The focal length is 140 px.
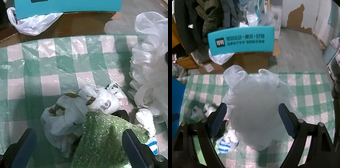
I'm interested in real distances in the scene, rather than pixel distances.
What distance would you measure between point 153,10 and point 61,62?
51.91 inches

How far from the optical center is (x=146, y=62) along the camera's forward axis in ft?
0.563

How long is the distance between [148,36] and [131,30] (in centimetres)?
79.9

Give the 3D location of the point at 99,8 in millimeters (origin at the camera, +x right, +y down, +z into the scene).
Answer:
(53, -245, 395)

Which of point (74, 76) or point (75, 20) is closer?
point (74, 76)

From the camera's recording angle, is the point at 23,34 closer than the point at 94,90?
No

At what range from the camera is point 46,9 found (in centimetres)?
34.5

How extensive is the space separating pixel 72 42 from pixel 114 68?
91mm

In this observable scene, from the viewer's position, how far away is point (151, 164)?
63mm

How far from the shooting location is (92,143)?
0.140 m

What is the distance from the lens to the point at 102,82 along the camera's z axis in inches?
9.12

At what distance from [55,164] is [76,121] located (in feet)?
0.238

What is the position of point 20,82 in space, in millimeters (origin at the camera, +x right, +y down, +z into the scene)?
(-100, -4, 197)

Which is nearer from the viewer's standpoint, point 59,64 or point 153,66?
point 153,66

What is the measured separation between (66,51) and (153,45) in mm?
143

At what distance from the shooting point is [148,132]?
0.443 ft

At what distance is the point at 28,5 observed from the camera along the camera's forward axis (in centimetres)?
31.7

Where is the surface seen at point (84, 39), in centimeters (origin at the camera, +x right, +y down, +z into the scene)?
(0.1, -8.2, 24.4)

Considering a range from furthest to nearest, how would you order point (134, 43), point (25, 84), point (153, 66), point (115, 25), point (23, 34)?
point (115, 25)
point (23, 34)
point (134, 43)
point (25, 84)
point (153, 66)

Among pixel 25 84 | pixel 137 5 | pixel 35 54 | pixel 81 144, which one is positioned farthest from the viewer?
pixel 137 5

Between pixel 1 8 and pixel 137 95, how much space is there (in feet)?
2.419

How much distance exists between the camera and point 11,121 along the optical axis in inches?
6.63

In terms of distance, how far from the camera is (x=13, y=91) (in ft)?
0.618
